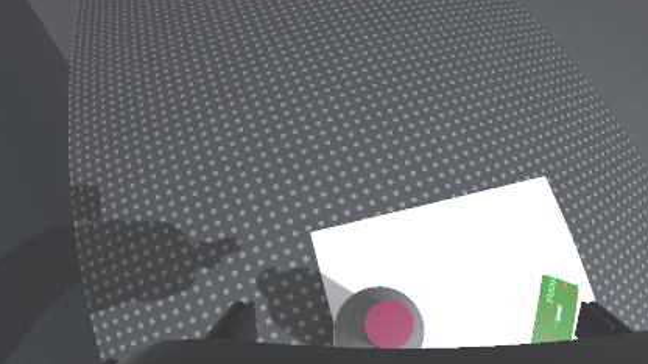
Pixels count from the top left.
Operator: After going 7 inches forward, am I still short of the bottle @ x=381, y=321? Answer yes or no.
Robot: no
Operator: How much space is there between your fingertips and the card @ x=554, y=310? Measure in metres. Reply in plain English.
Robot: From the fingertips, the distance to the card @ x=554, y=310 comes to 0.361 metres.
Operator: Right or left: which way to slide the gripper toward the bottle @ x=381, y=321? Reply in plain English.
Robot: In the photo, the bottle @ x=381, y=321 is found to the left of the gripper.
